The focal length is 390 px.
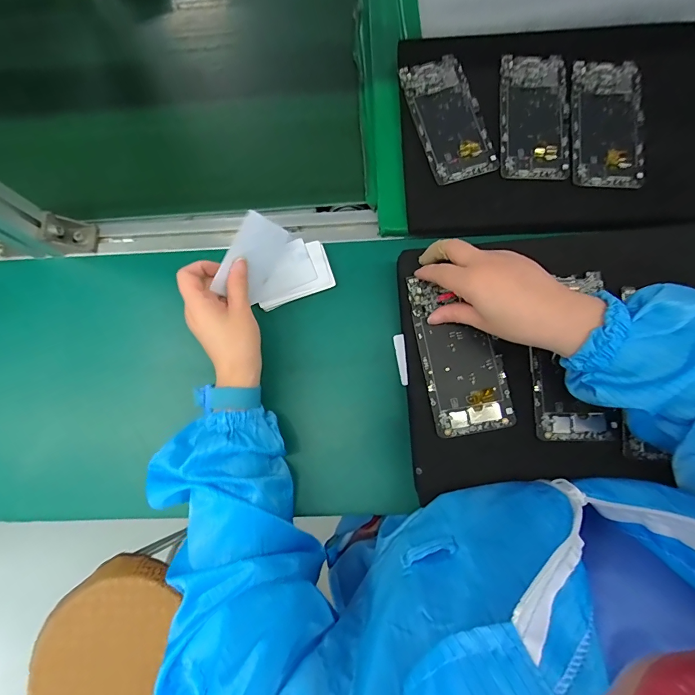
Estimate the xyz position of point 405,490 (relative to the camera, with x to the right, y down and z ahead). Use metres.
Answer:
(0.062, 0.155, 0.426)

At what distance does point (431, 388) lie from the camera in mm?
371

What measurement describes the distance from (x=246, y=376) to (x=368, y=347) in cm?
15.4

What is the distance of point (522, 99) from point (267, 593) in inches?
22.12

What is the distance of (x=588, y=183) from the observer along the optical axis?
16.76 inches

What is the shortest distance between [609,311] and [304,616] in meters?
0.302

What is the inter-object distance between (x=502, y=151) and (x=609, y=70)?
169 millimetres

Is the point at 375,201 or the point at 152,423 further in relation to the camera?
the point at 152,423

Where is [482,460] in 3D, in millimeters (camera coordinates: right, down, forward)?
(123, 103, 357)

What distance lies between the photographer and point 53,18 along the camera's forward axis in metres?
0.616

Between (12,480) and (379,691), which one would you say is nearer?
(379,691)

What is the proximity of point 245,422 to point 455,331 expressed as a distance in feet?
0.700

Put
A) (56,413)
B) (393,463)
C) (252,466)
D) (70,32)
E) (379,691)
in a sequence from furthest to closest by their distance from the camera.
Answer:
(70,32) → (56,413) → (393,463) → (252,466) → (379,691)

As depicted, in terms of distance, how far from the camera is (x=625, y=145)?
0.442m

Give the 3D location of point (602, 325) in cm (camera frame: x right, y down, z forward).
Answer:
(18.6, -1.6, 28.7)

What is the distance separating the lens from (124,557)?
667 millimetres

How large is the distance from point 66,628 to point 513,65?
1011 mm

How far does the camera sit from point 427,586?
25.3cm

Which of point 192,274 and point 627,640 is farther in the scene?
point 192,274

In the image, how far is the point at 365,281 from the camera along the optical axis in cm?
45.5

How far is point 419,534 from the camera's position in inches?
11.94

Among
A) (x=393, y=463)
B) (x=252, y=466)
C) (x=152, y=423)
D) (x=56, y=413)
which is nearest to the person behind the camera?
(x=252, y=466)

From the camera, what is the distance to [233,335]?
36.5cm
